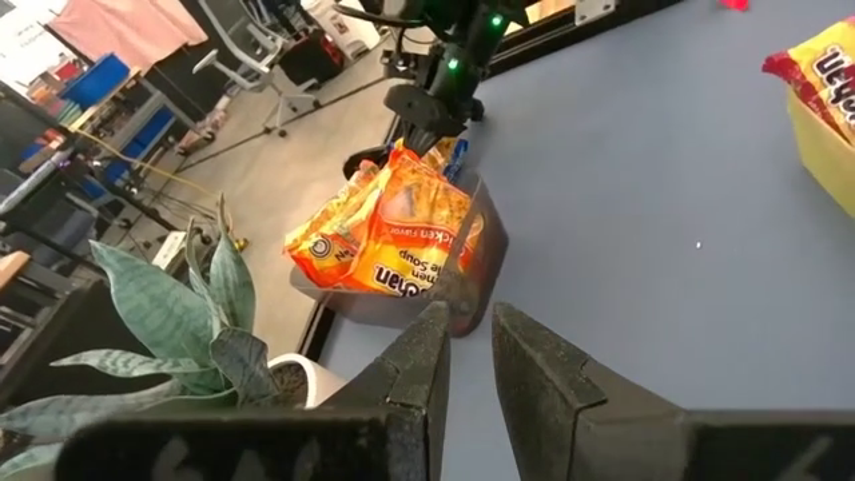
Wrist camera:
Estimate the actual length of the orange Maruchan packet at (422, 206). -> Around 11.0 centimetres.
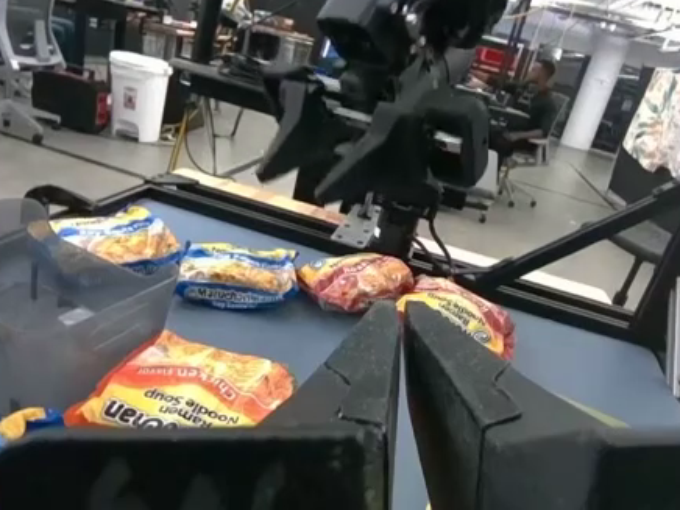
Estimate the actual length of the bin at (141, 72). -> Around 60.0 centimetres.
